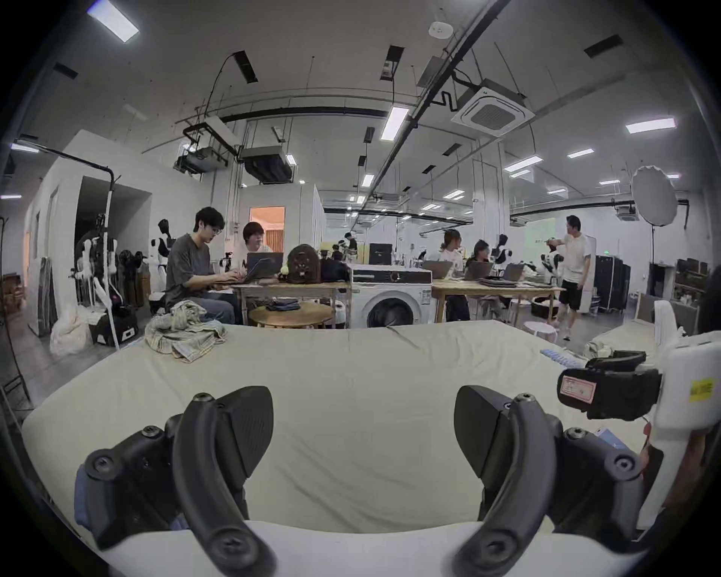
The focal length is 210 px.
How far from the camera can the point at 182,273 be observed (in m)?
1.168

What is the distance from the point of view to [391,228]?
809.5 cm

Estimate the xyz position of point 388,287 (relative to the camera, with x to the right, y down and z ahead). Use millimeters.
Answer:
(190, -11, 1468)

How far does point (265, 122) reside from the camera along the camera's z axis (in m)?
4.778

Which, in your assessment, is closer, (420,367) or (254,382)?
(254,382)

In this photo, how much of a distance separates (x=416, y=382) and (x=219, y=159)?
6.294 meters

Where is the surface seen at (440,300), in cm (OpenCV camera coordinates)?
(61.8, 8.7, 158.4)

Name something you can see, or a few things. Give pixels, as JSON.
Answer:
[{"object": "shirt", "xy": [80, 496]}]

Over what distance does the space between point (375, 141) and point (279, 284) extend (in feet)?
24.026

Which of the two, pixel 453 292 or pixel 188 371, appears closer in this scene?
pixel 188 371

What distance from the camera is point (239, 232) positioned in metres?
5.554

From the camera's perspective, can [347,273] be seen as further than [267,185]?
No

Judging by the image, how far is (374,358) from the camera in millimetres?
750

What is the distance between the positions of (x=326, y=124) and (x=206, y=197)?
13.875 feet

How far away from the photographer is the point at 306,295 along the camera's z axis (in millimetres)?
1523

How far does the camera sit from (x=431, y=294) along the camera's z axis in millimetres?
1587

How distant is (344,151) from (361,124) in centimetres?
143.2

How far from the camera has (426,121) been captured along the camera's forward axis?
5003 millimetres
